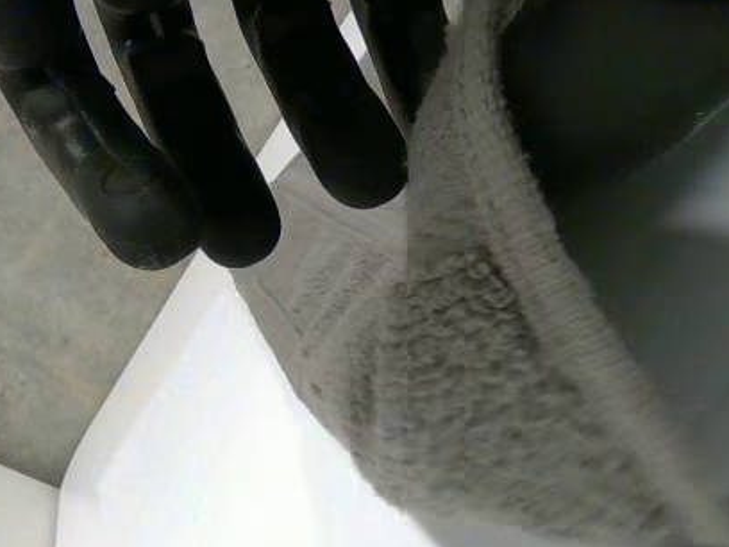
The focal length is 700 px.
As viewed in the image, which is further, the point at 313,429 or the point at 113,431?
the point at 113,431

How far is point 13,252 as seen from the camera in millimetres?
578

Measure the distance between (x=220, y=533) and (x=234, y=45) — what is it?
1.495 feet

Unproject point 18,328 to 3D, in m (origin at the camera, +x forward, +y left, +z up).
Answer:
(0.589, 0.294, -0.046)

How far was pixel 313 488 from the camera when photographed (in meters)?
0.24

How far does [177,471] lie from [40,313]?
298mm

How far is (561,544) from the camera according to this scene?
0.15m

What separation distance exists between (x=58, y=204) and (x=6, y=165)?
0.164ft

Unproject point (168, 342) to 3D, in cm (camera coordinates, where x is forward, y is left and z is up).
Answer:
(53.3, 14.9, -5.3)

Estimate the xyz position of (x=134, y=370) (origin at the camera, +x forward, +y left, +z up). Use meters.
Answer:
(0.588, 0.194, -0.082)

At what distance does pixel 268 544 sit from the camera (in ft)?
0.81

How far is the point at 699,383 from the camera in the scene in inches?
5.45

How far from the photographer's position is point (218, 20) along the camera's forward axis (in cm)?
60.8

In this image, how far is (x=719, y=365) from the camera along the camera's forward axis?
13.7cm

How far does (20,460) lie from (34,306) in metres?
0.14

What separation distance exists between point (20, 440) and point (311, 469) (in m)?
0.46

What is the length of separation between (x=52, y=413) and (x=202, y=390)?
28.4cm

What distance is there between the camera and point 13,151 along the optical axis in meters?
0.57

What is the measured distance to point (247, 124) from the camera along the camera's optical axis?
0.63 meters
